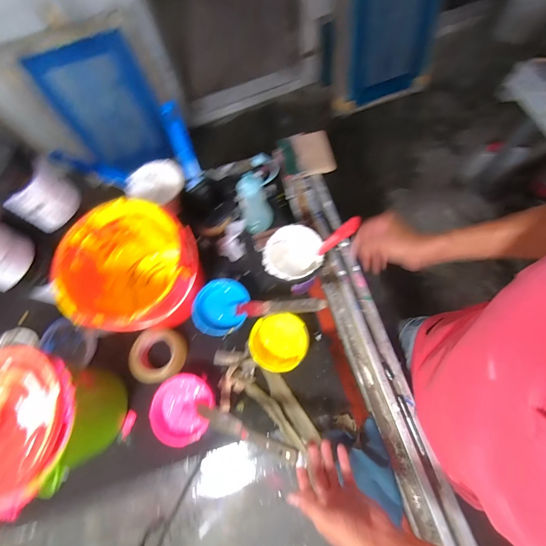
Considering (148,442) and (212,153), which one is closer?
(148,442)

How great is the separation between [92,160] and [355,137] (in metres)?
1.521

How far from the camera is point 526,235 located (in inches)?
16.24

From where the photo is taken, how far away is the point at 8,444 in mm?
429

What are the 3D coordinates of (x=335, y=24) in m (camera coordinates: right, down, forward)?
(0.336, -1.345, 1.570)

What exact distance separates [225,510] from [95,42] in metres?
1.607

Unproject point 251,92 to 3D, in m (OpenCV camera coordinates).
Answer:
(-0.140, -1.163, 1.865)

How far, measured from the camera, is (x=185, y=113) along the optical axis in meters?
1.731

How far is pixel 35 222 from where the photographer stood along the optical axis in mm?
522

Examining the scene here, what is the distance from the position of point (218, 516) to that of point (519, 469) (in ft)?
1.753

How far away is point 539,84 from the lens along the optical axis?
0.769 m

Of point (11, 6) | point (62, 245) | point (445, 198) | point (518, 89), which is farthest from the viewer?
point (445, 198)

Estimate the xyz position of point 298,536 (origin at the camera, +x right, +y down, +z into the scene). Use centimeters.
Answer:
(4.7, 48.6, 53.6)

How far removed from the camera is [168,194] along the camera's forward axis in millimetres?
777

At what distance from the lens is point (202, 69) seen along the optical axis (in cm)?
201.4

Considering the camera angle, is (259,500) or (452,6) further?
(452,6)

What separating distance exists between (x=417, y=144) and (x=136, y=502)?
2.008 metres

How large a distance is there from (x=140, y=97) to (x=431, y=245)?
1.478m

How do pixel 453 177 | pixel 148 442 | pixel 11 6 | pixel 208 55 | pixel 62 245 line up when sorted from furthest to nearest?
pixel 208 55 → pixel 453 177 → pixel 11 6 → pixel 148 442 → pixel 62 245

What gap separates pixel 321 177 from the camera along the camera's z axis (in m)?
0.747

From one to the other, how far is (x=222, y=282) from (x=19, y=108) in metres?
1.432

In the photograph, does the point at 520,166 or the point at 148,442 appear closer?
the point at 148,442

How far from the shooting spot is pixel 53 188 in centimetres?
52.4
